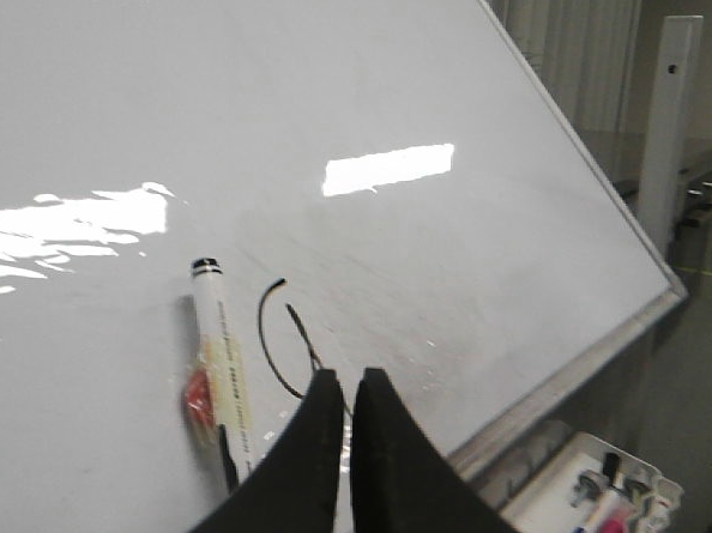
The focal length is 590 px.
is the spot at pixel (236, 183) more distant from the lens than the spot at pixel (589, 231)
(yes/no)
no

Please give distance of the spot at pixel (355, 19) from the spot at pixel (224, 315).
368 mm

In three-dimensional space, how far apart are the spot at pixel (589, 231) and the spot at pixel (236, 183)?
423 mm

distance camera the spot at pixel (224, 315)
284 mm

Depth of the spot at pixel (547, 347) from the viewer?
486 mm

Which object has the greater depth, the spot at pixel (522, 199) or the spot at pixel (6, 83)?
the spot at pixel (522, 199)

